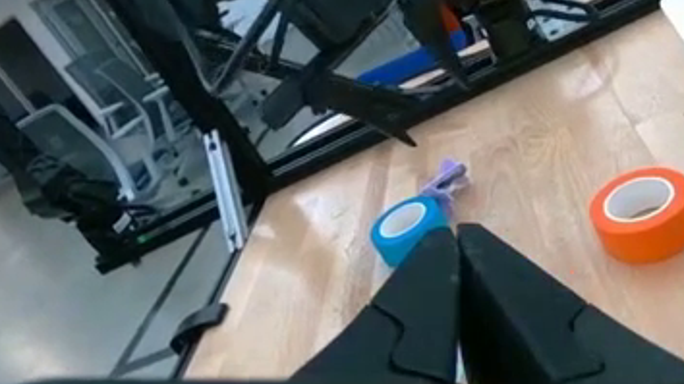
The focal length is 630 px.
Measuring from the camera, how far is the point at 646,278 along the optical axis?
348mm

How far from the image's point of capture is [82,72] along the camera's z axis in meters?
4.171

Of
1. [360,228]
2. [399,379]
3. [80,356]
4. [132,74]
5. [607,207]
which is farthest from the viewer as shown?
[132,74]

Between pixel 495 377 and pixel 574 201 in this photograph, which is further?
pixel 574 201

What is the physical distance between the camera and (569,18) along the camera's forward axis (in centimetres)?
66.4

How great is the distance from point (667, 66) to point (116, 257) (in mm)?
728

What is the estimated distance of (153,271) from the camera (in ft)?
11.058

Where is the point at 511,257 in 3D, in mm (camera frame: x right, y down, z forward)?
(24, 9, 88)

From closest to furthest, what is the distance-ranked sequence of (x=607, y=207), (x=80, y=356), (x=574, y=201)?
(x=607, y=207)
(x=574, y=201)
(x=80, y=356)

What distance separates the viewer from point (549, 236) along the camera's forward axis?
42.8 centimetres

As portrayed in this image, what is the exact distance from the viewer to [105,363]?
2.773 m

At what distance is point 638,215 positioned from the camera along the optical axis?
1.245 ft

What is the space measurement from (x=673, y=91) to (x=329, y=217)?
0.346 metres

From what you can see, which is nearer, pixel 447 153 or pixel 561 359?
pixel 561 359

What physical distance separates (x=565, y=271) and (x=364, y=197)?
282mm

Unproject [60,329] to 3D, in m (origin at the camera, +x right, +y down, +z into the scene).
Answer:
(-1.421, 0.691, 3.347)

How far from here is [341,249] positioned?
584 mm

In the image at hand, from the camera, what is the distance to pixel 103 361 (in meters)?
2.799

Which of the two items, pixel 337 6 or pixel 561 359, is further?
pixel 337 6

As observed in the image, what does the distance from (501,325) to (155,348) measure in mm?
2759

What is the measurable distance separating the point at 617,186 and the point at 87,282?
3.740m

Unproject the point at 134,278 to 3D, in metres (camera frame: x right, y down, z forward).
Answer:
(-1.077, 0.448, 3.401)

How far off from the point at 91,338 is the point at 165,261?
513mm
